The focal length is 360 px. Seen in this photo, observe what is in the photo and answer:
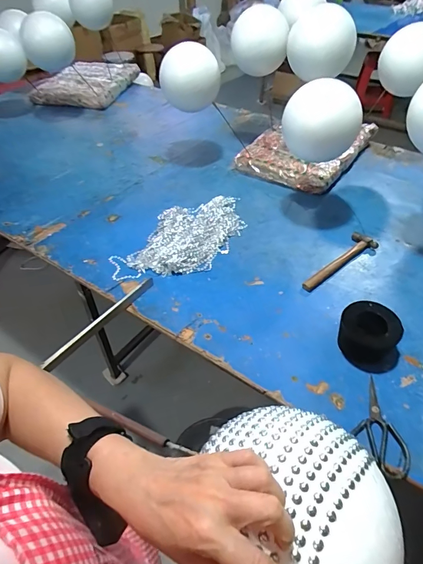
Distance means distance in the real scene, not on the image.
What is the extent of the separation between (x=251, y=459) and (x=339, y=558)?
0.09 meters

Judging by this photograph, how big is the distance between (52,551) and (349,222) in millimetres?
1114

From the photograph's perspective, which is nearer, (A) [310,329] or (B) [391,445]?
(B) [391,445]

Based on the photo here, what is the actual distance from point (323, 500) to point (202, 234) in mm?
843

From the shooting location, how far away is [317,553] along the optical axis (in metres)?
0.26

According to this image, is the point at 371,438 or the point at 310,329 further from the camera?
the point at 310,329

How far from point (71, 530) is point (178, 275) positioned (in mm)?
730

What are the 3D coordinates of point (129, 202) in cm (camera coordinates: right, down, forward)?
(-28.6, -27.8, 126.3)

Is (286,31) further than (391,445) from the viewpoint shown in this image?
Yes

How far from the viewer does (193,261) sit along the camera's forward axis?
98.7 cm

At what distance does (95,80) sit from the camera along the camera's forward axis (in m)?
2.27

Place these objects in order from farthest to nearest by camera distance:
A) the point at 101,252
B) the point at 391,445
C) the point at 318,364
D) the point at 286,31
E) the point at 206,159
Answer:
the point at 206,159 → the point at 286,31 → the point at 101,252 → the point at 318,364 → the point at 391,445

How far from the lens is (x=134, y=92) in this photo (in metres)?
2.15

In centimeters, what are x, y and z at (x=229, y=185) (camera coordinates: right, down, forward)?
(6.5, -34.9, 129.8)

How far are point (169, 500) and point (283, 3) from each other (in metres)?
1.87

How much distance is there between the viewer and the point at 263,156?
134.8cm

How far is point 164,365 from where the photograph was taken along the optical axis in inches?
62.13

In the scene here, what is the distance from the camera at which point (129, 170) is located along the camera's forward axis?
1.43m

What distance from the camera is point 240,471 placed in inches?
10.29

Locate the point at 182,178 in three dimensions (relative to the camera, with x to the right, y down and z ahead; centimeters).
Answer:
(-10.8, -39.3, 135.9)

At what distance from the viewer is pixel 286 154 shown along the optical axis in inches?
52.26

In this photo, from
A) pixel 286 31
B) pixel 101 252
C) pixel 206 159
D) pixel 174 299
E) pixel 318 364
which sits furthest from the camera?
pixel 206 159

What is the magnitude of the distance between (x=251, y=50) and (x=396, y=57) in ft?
1.68
